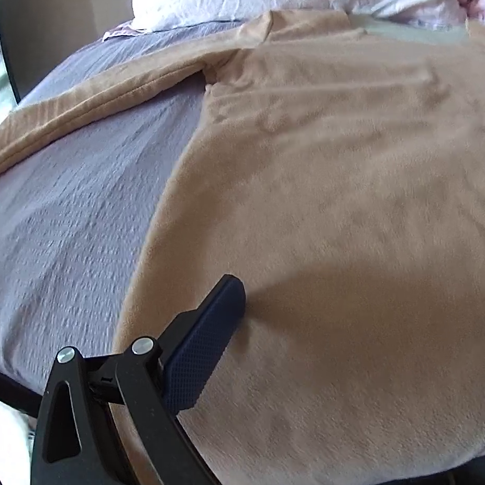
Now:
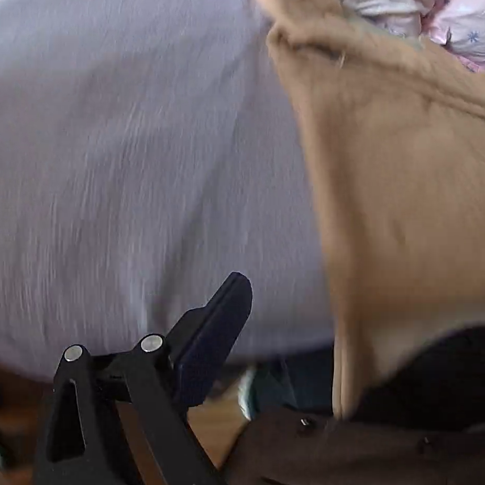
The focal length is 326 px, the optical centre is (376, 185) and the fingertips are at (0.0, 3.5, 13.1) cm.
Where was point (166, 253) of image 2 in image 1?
[19, 304]
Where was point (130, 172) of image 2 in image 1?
[27, 238]
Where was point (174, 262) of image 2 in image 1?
[22, 313]
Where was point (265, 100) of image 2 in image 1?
[164, 144]
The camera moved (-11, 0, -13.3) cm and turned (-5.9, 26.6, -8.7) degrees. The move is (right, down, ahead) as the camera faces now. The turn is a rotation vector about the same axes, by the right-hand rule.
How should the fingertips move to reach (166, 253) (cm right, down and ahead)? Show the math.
In image 1: (19, 304)
Lens distortion: too large to triangulate
Depth by eye ~ 12.1 cm
Right of the camera ~ -9.4 cm
Down from the camera ~ 3.0 cm
Offset = (right, down, depth) - fingertips = (-9.4, 3.0, 12.1) - (0.0, 3.5, 13.1) = (-9.4, -0.5, -1.0) cm
Between the fingers? no
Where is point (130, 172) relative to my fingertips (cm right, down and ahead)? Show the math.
In image 1: (27, 238)
Lens distortion: too large to triangulate
Depth by eye ~ 13.3 cm
Right of the camera ~ -12.8 cm
Down from the camera ~ -0.7 cm
Offset = (right, down, depth) - fingertips = (-12.8, -0.7, 13.3) - (0.0, 3.5, 13.1) = (-12.8, -4.2, 0.2) cm
Between the fingers? no
